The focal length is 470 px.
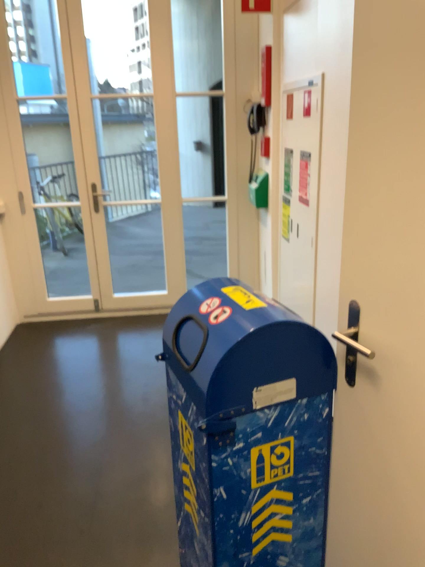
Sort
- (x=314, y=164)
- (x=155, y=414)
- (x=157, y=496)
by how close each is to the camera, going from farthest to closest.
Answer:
(x=155, y=414)
(x=314, y=164)
(x=157, y=496)

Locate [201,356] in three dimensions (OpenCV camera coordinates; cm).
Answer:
(-2, 20, 117)

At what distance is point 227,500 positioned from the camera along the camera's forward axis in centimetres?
124

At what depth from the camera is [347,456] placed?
126cm

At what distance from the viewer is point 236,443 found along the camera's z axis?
1209 mm

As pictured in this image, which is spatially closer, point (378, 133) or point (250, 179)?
point (378, 133)

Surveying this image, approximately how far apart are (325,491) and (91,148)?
304 centimetres

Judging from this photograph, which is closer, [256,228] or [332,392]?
[332,392]

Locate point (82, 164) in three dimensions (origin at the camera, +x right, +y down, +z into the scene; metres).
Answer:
(-0.99, -0.87, 3.62)

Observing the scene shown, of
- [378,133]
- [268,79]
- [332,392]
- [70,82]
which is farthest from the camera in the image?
[70,82]

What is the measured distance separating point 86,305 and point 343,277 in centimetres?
320

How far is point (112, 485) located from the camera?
7.02ft

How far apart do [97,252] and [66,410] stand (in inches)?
57.5

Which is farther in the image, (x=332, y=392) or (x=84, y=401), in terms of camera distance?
(x=84, y=401)

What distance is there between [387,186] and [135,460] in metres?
1.84

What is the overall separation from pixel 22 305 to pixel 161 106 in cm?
196

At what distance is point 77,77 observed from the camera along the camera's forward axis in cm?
344

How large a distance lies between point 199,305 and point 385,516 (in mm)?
700

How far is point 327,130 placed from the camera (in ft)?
7.41

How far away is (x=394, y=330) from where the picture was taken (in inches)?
40.5

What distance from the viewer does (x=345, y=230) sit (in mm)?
1112

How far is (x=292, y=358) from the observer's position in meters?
1.19

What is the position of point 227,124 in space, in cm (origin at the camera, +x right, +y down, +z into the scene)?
(12, -114, 354)
